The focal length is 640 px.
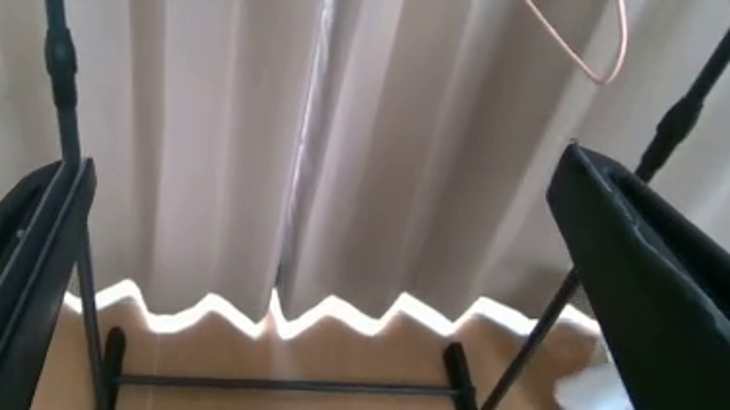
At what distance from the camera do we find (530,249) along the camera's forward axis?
144.7 cm

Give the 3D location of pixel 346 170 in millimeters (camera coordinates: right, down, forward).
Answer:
(-37, -64, 1161)

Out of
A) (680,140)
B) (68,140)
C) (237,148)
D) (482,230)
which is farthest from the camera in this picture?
(482,230)

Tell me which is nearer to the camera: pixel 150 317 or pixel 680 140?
pixel 680 140

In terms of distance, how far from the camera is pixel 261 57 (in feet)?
3.206

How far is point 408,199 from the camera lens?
1203mm

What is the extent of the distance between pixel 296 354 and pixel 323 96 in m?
0.637

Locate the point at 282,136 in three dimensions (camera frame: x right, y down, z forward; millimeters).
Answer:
(-142, -115, 1070)

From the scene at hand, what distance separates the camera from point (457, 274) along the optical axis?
4.661ft

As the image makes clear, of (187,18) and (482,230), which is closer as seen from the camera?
(187,18)

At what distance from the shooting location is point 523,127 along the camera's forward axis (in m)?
1.137

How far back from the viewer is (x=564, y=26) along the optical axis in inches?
39.65

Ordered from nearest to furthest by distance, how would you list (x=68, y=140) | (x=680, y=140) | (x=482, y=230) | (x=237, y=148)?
(x=68, y=140) → (x=680, y=140) → (x=237, y=148) → (x=482, y=230)

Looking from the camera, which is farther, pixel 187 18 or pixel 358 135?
pixel 358 135

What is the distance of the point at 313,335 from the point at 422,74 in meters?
0.690

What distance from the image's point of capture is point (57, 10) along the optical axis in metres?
0.618

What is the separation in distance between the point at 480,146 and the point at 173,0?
60.7 centimetres

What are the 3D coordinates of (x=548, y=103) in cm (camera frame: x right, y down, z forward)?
(29.4, -16.6, 109.3)

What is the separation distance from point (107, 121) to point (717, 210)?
1.164 meters

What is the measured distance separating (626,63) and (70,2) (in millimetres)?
885

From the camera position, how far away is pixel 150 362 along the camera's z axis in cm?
130.9

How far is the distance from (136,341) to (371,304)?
0.524 metres

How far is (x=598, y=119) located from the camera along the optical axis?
1202 mm
